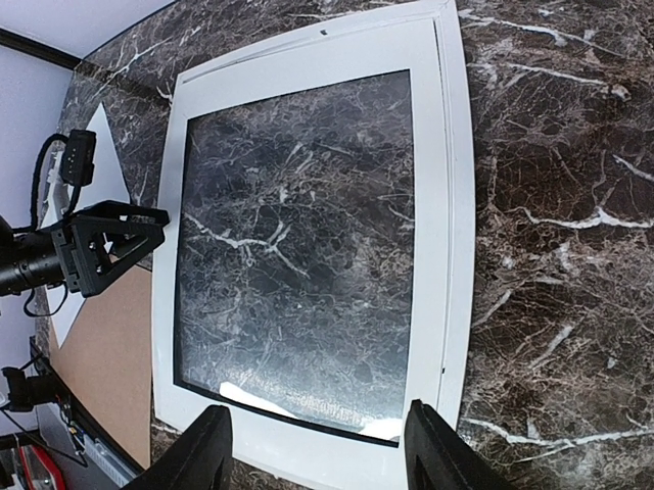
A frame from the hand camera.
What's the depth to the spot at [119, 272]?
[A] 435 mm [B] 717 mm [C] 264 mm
C
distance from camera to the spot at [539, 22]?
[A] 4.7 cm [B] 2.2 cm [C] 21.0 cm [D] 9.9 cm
C
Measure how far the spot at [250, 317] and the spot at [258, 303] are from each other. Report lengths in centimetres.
1.7 cm.
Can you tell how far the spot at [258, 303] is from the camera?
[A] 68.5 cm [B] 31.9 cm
B
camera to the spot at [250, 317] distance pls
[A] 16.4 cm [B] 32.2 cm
B
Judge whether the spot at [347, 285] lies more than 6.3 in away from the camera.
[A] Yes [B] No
A
